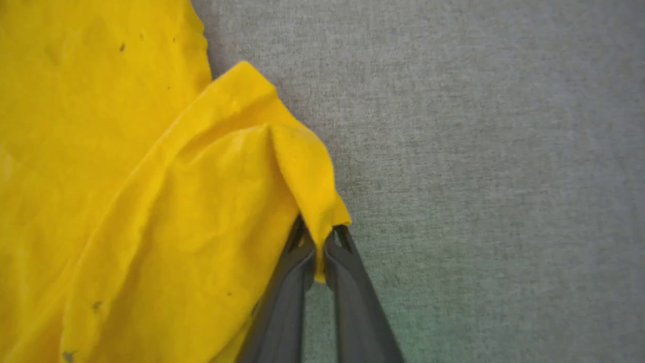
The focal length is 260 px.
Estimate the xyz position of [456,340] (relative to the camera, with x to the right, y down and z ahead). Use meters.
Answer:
(0.053, 0.063, 0.100)

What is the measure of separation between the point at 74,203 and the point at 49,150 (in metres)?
0.027

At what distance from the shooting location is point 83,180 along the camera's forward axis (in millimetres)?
99

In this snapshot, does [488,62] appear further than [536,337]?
Yes

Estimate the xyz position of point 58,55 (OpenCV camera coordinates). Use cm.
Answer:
(-11.6, -5.6, 10.6)

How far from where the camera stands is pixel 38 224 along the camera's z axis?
9.6 centimetres

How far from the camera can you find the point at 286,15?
0.122 m

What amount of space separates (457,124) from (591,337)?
0.353ft

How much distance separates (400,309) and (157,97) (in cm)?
13.0

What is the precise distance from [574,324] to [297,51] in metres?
0.169

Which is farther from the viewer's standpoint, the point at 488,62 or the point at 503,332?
the point at 488,62

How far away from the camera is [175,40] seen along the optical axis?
0.348ft

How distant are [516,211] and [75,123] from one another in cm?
19.0

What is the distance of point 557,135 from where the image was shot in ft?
0.381

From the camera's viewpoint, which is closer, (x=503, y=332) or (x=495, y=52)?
(x=503, y=332)

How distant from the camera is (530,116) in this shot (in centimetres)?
11.7

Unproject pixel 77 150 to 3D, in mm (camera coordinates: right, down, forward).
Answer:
(-100, -13, 101)

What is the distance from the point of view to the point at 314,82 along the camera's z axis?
4.52 inches

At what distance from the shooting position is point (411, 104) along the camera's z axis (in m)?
0.115

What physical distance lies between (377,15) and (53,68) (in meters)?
0.149

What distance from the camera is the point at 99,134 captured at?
0.103m
